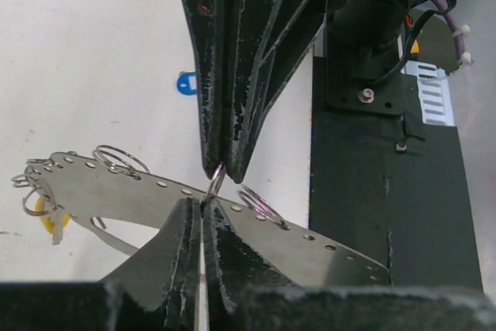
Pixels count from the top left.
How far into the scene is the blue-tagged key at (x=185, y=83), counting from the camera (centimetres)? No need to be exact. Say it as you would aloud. Thirty-nine centimetres.
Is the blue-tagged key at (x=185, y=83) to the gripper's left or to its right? Left.
